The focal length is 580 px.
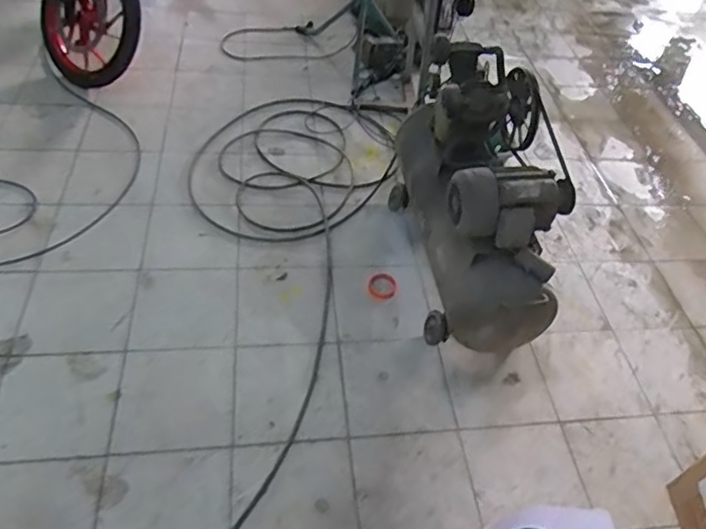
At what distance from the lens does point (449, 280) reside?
5.000 feet

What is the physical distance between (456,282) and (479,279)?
0.198ft

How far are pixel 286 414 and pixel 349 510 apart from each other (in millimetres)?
292

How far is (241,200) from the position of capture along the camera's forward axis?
6.699ft

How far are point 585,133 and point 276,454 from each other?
6.358 feet

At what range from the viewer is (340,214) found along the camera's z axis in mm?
2044

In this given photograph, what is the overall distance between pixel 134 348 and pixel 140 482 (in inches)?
14.54

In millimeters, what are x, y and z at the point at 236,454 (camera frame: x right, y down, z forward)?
(-289, 472, 1470)

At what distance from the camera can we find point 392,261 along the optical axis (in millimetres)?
1922

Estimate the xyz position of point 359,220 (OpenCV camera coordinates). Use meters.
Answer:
(0.022, -0.153, 2.032)

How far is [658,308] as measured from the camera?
192.8cm

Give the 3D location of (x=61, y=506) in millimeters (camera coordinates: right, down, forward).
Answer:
(-652, 542, 1346)

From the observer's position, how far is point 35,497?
4.435 feet

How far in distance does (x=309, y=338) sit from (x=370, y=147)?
0.88 m

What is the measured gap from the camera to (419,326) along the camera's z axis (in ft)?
5.82

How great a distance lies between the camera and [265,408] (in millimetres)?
1554

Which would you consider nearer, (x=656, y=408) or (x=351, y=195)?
(x=656, y=408)

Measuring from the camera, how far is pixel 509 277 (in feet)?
4.83

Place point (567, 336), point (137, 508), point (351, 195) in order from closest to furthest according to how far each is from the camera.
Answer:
point (137, 508), point (567, 336), point (351, 195)

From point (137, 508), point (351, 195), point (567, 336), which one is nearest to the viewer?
point (137, 508)

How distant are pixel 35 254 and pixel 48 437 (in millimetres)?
579

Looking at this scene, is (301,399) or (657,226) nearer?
(301,399)

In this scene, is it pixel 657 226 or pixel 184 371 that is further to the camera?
pixel 657 226
